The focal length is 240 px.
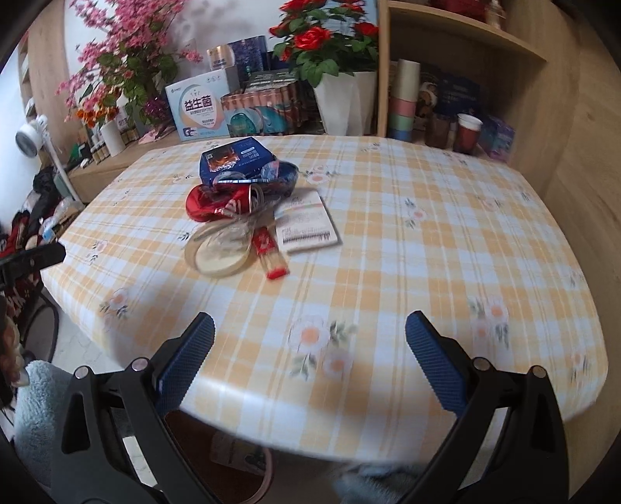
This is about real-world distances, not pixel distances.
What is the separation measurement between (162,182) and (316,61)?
0.443m

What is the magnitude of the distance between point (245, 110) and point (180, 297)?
1.739 feet

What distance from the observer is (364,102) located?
0.502m

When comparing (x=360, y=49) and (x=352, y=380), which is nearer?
(x=352, y=380)

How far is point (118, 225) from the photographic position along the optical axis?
0.367 m

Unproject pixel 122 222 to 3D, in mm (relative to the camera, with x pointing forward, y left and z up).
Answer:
(373, 384, 53)

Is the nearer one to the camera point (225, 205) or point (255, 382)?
point (255, 382)

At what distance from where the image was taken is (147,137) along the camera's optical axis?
885mm

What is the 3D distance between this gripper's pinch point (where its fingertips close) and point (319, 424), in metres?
0.114

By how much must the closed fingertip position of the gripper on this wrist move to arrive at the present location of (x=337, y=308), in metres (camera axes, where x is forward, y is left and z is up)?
(0.105, -0.025, -0.024)

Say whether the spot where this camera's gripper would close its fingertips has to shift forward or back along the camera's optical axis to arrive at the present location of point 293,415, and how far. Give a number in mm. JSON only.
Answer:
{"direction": "forward", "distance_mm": 36}

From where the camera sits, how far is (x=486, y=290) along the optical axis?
22.8 cm

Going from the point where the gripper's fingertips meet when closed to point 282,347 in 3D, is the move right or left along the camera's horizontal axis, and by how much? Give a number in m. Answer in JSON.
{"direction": "left", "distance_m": 0.028}

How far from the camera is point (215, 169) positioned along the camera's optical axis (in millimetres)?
431

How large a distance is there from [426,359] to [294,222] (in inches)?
9.73

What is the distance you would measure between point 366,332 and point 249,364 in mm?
114

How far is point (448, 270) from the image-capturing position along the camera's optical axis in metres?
0.253

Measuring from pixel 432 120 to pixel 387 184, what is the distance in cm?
33.4

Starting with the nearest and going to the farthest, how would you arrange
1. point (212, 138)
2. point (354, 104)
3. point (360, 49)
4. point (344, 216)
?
point (344, 216) < point (360, 49) < point (354, 104) < point (212, 138)

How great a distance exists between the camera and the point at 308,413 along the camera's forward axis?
0.544ft

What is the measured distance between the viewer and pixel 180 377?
0.068 metres

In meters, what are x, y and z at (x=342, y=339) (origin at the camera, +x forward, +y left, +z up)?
(0.211, -0.029, -0.085)

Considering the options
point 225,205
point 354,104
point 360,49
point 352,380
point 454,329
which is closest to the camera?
point 352,380

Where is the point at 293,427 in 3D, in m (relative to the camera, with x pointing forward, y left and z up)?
(0.160, 0.015, -0.151)

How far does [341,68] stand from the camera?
16.57 inches

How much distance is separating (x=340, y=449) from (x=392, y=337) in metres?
0.116

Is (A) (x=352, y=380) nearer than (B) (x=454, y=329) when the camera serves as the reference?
Yes
